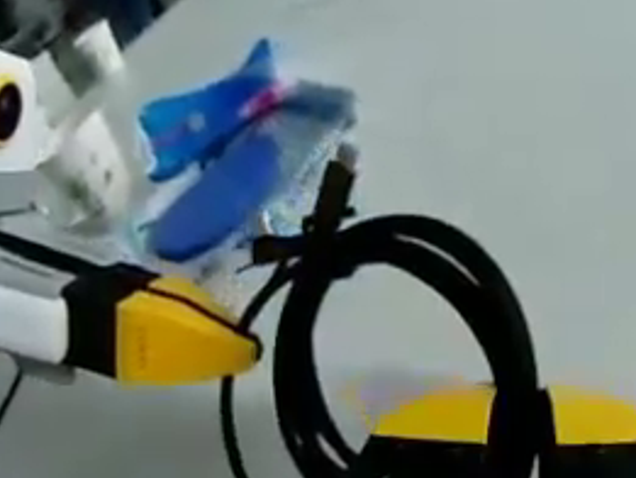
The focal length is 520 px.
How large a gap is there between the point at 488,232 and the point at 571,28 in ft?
0.60

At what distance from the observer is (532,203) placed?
8.57 inches

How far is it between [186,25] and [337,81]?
0.51 metres

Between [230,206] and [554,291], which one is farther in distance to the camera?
[230,206]

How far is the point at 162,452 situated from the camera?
234mm

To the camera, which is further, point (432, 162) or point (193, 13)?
point (193, 13)

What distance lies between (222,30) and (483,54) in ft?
1.44

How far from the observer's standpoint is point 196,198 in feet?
1.14

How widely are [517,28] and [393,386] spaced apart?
26.7 cm

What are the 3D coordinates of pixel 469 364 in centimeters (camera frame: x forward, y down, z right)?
(18.6, 4.8, 5.4)

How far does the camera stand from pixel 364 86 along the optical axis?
362 millimetres

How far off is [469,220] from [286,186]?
11.6cm

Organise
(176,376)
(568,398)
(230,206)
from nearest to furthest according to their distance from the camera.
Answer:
(568,398) < (176,376) < (230,206)

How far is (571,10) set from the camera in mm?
309

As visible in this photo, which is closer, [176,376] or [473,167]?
[176,376]

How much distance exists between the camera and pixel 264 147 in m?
0.35

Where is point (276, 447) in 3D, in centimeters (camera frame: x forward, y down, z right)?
(20.6, 8.6, -2.3)

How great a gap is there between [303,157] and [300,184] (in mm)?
27

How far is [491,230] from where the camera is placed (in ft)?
0.72

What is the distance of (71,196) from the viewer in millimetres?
391

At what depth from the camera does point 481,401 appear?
0.313 feet

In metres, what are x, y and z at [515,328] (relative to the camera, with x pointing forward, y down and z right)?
(0.117, 0.022, 0.046)

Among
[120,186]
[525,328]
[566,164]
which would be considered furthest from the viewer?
[120,186]
